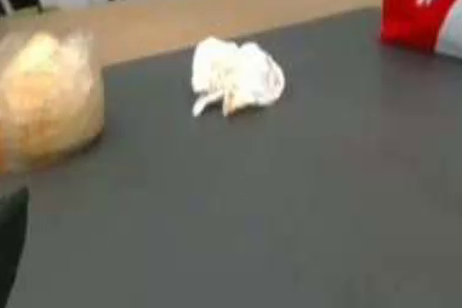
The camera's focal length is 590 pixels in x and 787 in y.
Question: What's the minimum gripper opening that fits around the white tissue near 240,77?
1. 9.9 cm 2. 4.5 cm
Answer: 2. 4.5 cm

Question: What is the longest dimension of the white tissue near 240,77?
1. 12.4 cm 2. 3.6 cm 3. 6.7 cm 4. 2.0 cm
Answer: 3. 6.7 cm

